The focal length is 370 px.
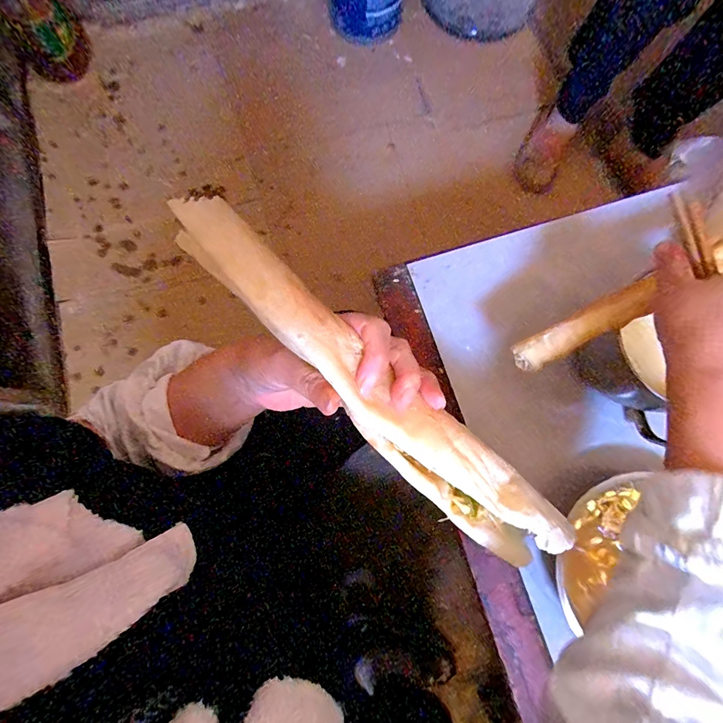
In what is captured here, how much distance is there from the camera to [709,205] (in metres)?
0.442

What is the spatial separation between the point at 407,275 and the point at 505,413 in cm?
20.3

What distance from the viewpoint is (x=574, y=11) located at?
1222mm

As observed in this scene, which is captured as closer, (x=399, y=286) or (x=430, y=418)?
(x=430, y=418)

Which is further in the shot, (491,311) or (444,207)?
(444,207)

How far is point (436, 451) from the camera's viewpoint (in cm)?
22.0

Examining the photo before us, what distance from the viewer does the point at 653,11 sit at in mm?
893

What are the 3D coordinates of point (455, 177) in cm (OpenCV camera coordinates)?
(35.2, -68.9, 138.7)

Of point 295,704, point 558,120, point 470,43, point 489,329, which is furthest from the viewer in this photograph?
point 470,43

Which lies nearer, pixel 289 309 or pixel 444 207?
pixel 289 309

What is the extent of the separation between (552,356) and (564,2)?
156.4 centimetres

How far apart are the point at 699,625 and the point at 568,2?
1764mm

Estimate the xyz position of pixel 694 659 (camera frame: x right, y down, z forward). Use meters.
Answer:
(0.151, 0.135, 0.168)

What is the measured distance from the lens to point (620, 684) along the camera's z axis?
17.8 centimetres

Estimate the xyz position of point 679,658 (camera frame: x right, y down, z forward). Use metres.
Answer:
(0.146, 0.136, 0.171)

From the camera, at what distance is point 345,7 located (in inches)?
44.70

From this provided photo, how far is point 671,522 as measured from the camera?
196 mm

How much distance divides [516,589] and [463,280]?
1.143 feet

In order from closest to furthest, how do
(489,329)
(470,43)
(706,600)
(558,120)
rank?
(706,600) < (489,329) < (558,120) < (470,43)

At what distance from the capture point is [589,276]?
456mm

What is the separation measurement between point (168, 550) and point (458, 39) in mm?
1708

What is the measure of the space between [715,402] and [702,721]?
0.152 meters

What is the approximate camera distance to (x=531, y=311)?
0.444 metres
